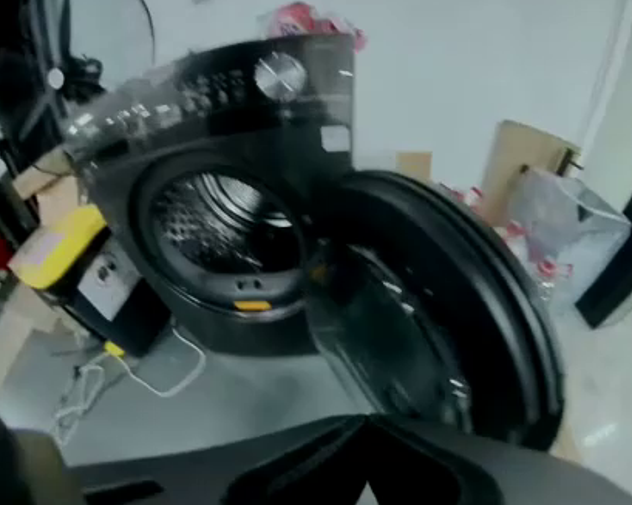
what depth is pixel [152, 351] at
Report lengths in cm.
89.3 centimeters or so.

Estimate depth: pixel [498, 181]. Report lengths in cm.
The camera is 107.2 centimeters from pixel [498, 181].

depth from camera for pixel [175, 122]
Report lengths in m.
Somewhere near 0.359 meters.

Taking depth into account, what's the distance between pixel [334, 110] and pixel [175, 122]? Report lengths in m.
Just about 0.256 meters.

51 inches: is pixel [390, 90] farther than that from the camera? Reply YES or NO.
NO

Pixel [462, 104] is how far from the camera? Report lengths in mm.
Estimated at 898 millimeters.

